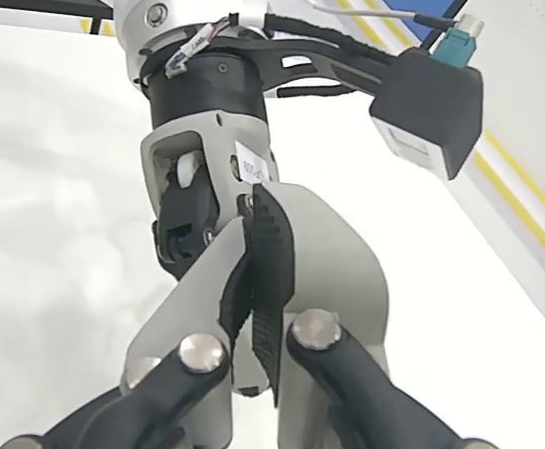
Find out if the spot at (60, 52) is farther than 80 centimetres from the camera Nope.
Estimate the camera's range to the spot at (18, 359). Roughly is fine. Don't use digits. Twenty-eight centimetres.
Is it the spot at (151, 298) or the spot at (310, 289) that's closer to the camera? The spot at (310, 289).
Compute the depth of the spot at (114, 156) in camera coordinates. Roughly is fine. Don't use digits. Forty centimetres.
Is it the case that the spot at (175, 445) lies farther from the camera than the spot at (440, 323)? Nope.
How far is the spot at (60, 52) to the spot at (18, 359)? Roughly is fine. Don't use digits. Twenty-nine centimetres.
